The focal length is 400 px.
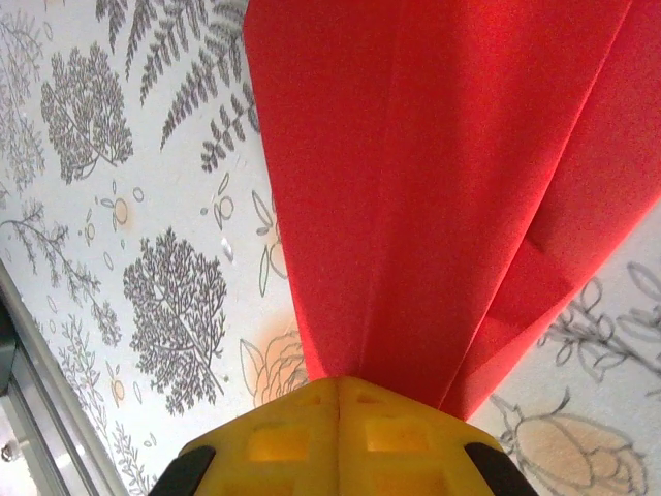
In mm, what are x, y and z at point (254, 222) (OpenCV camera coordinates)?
(-21, -7, 107)

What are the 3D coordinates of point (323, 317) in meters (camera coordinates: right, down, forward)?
(-0.002, 0.016, 0.094)

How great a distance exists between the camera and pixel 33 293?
20.4 centimetres

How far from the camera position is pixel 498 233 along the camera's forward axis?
0.070m

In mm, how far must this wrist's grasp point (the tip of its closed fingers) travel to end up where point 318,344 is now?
14

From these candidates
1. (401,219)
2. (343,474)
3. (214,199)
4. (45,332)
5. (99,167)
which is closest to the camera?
(343,474)

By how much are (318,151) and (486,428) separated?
0.218ft

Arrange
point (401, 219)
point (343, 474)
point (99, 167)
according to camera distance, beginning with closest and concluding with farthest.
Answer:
point (343, 474), point (401, 219), point (99, 167)

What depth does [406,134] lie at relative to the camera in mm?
78

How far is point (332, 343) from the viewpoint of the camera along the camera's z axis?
0.093 metres

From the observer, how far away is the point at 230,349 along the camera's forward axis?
0.118m

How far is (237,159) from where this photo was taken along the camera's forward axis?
0.108m

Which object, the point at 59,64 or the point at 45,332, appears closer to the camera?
the point at 59,64

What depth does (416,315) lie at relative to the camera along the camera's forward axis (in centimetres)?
8.0

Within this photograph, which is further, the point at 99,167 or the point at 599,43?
the point at 99,167

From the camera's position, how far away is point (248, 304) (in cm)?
11.2

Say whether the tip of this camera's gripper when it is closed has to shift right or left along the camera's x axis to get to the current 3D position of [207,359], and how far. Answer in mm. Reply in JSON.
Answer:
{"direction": "left", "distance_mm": 41}

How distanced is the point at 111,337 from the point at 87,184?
0.062m

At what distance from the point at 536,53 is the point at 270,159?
0.199ft

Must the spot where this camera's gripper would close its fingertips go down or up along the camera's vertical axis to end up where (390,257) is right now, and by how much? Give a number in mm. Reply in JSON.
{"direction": "up", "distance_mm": 34}

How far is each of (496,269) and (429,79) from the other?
0.121 feet

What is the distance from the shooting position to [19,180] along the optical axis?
0.654 ft

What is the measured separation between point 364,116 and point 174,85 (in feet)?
0.229

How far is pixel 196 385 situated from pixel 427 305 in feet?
0.287

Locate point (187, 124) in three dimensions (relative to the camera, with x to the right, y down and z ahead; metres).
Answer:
(-0.043, -0.036, 0.119)

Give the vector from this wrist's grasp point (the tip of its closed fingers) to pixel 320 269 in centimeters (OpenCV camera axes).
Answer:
(-0.4, -3.1, 0.0)
